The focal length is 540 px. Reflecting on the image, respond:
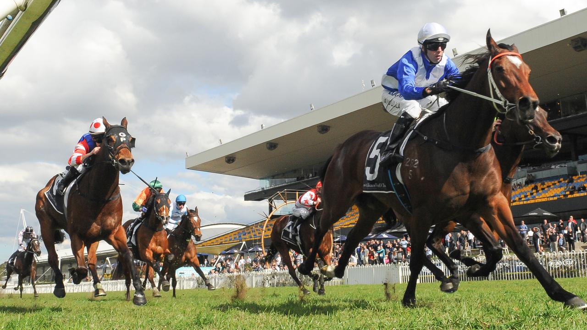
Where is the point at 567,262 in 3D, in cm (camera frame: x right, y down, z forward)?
(866, 310, 1716)

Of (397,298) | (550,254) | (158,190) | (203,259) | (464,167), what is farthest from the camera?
(203,259)

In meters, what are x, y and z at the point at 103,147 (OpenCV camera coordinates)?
(-2.56, -0.23, 7.29)

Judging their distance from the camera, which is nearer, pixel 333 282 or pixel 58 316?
pixel 58 316

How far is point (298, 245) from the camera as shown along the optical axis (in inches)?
559

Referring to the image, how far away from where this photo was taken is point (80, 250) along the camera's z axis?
746cm

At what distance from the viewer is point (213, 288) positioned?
50.1ft

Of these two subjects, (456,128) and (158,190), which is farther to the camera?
(158,190)

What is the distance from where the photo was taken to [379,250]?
81.3 feet

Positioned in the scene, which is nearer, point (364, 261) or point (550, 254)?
point (550, 254)

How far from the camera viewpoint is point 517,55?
5.07 m

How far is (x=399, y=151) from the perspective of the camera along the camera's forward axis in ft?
19.6

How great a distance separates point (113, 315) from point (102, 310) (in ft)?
4.14

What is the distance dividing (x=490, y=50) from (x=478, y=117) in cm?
65

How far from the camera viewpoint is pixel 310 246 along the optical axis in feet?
44.1

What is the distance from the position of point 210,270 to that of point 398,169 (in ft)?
97.4

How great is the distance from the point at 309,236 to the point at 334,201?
6.25 m

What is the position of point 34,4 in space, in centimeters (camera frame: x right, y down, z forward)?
(-255, -158, 533)

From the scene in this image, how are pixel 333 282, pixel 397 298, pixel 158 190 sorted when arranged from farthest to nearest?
pixel 333 282
pixel 158 190
pixel 397 298

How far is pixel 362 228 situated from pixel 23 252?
16490 mm

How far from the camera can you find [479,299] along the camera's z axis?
6.70 m

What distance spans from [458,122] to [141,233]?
993cm

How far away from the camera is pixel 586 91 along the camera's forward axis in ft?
110
